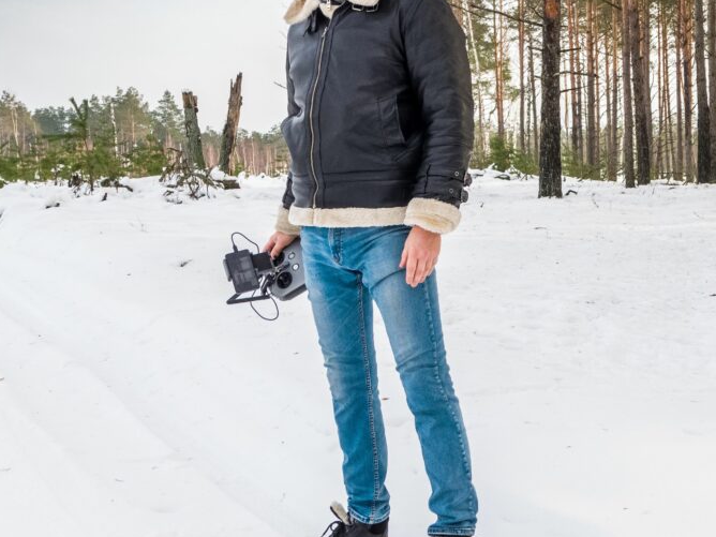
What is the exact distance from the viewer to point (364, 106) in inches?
80.9

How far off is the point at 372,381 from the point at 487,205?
9.49 m

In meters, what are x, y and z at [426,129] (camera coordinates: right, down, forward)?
(0.21, -0.43, 2.09)

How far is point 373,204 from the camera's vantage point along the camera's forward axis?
6.80 feet

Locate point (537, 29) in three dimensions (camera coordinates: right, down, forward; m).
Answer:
(8.62, -11.45, 31.60)

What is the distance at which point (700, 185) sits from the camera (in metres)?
14.5

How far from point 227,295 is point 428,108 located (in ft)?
13.0

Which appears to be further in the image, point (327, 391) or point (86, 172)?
point (86, 172)

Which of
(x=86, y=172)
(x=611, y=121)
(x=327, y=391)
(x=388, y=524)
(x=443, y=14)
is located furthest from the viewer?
(x=611, y=121)

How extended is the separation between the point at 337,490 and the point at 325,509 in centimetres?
12

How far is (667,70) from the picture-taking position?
30.1 metres

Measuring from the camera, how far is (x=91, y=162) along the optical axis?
1202cm

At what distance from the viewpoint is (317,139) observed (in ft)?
7.12

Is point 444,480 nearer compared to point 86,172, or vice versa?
point 444,480

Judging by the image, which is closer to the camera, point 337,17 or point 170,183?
point 337,17

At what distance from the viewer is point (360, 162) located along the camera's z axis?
2089 mm

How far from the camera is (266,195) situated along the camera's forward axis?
12.7 meters

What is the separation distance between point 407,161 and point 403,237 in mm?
234

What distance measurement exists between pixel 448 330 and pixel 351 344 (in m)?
2.59

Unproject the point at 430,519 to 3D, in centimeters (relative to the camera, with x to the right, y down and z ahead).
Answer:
(28, 95, 269)

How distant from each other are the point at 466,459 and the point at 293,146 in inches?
46.3

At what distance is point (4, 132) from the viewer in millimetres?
80326

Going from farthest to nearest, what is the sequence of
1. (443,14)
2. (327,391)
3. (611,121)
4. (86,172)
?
(611,121)
(86,172)
(327,391)
(443,14)
